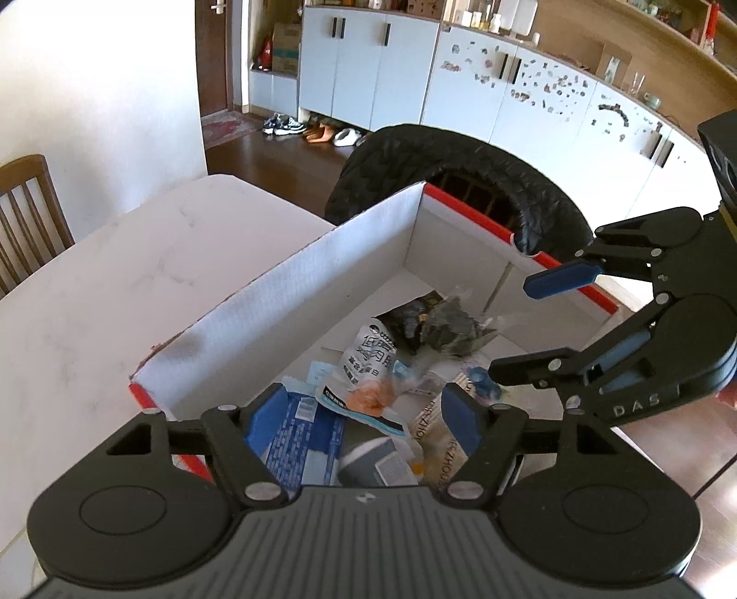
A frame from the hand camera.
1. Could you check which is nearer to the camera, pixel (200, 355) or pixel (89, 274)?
pixel (200, 355)
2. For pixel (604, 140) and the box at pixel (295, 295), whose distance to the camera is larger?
pixel (604, 140)
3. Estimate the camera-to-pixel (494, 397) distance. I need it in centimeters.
23.9cm
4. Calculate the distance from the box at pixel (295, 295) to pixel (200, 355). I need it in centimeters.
7.9cm
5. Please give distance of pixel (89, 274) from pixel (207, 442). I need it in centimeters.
38.1cm
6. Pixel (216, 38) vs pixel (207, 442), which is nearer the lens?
pixel (207, 442)
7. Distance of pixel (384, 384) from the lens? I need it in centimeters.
25.2cm
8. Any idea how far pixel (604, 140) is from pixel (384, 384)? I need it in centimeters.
165.2cm
